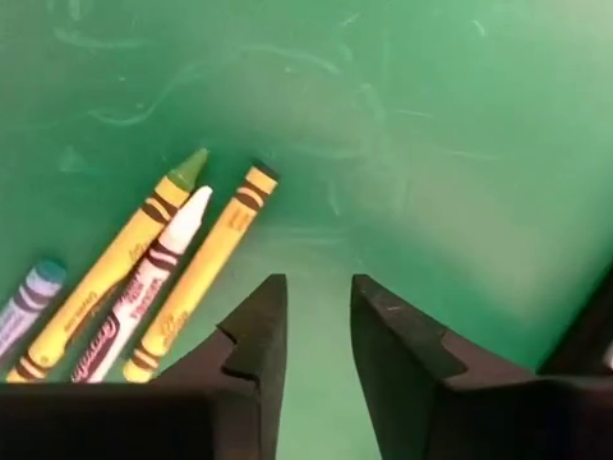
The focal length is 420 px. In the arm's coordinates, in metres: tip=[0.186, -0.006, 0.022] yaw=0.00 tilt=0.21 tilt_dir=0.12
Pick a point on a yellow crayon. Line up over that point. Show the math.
Yellow crayon: pixel (254, 191)
Where the gripper would land: (299, 249)
Offset right in the image ≈ -0.015 m
Offset up in the image ≈ 0.022 m
Image right, in the arm's axes = (cos(yaw), sin(yaw)) = (cos(0.00), sin(0.00)) = (1.000, 0.000)
Image up, in the arm's axes = (-sin(yaw), cos(yaw)) = (0.000, 1.000)
Move = offset right × image right + offset up × image up = -0.015 × (1.000, 0.000) + 0.022 × (0.000, 1.000) = (-0.015, 0.022) m
New position = tip + move = (0.186, -0.006) + (-0.015, 0.022) = (0.171, 0.016) m
Length of the move = √((-0.015)² + 0.022²) = 0.027 m
Lined up already (within 0.02 m)? 0.027 ≥ 0.02, so no
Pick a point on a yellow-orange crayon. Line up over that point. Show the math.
Yellow-orange crayon: pixel (113, 267)
Where the gripper would land: (299, 249)
Offset right in the image ≈ -0.057 m
Offset up in the image ≈ 0.003 m
Image right, in the arm's axes = (cos(yaw), sin(yaw)) = (cos(0.00), sin(0.00)) = (1.000, 0.000)
Image up, in the arm's axes = (-sin(yaw), cos(yaw)) = (0.000, 1.000)
Move = offset right × image right + offset up × image up = -0.057 × (1.000, 0.000) + 0.003 × (0.000, 1.000) = (-0.057, 0.003) m
New position = tip + move = (0.186, -0.006) + (-0.057, 0.003) = (0.129, -0.003) m
Length of the move = √((-0.057)² + 0.003²) = 0.057 m
Lined up already (within 0.02 m)? 0.057 ≥ 0.02, so no
